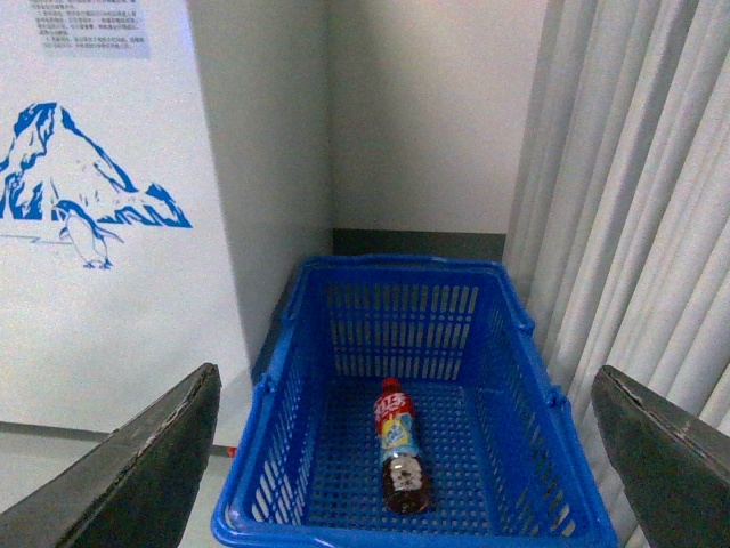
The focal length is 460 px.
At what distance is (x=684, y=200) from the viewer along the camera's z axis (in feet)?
1.235

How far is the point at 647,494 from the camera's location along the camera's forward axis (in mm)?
83

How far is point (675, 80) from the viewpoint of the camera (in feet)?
1.295

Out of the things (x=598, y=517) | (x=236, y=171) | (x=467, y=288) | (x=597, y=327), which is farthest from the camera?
(x=467, y=288)

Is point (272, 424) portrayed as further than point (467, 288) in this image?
No

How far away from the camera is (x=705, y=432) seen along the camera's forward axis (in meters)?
0.077

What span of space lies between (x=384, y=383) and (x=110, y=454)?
2.442ft

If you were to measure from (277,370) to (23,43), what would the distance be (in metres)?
0.365

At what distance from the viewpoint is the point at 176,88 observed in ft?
1.202

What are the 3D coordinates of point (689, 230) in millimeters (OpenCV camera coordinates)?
(269, -41, 374)

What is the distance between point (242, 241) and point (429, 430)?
44.7 cm

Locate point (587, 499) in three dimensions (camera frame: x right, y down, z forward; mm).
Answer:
(183, 181, 370)

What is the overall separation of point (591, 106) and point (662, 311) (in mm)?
280

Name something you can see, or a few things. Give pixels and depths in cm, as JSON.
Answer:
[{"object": "drink", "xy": [399, 449], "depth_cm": 65.4}, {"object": "blue basket", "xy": [536, 378], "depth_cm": 48.4}]

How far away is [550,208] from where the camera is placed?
721mm

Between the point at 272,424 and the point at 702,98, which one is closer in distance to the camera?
the point at 702,98

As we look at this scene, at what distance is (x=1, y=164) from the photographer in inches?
16.43

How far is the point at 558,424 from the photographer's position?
433mm
